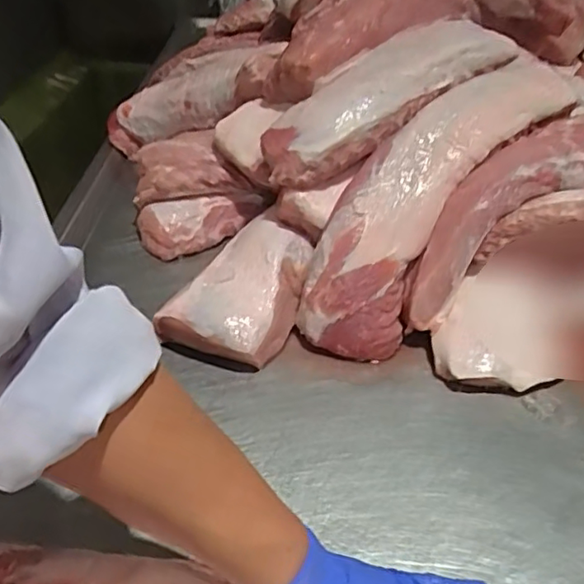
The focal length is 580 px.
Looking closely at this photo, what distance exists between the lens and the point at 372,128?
0.701 meters

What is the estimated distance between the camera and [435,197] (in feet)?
2.266

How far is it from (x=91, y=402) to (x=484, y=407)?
458 mm

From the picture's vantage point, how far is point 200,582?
0.402 meters

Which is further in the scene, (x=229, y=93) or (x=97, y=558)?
(x=229, y=93)

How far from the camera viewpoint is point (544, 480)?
545mm

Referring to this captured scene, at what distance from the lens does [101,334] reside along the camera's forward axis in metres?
0.302

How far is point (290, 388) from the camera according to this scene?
64.6 centimetres

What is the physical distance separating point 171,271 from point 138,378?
0.504m

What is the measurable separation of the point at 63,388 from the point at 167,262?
0.532 meters

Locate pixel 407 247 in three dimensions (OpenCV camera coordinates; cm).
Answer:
(13.4, -5.1, 67.1)

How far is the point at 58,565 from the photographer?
403 mm

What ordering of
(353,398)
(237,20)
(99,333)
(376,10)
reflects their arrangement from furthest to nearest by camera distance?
(237,20)
(376,10)
(353,398)
(99,333)

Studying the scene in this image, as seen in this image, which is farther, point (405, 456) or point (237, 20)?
point (237, 20)

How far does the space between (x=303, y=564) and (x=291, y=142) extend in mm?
486

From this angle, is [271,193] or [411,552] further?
[271,193]

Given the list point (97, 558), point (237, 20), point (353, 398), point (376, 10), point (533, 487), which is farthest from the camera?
point (237, 20)

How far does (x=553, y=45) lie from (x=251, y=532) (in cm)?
97.6

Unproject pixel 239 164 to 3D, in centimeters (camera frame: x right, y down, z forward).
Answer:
(-7.3, -17.7, 80.9)

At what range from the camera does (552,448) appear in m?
0.579

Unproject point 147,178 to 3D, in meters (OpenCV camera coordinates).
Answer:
(-0.207, -0.162, 0.831)

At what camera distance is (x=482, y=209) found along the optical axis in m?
0.664

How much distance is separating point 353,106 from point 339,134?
0.038 metres
